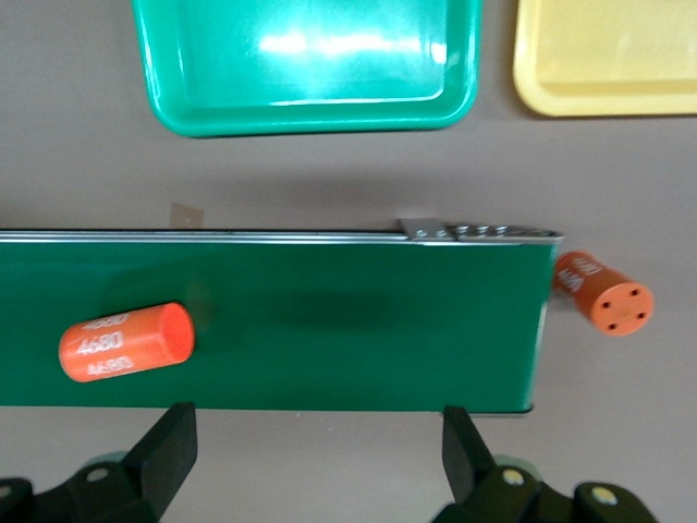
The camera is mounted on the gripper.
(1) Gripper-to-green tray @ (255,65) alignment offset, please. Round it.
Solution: Shift 6 cm left and 20 cm up.
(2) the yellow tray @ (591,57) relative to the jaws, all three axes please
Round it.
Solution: 20 cm right, 20 cm up and 19 cm forward to get there.
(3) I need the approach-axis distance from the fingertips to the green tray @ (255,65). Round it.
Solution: I'd say 20 cm.
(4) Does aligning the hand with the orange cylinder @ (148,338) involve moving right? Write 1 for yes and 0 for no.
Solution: 0
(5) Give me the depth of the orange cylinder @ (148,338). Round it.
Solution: About 30 cm.
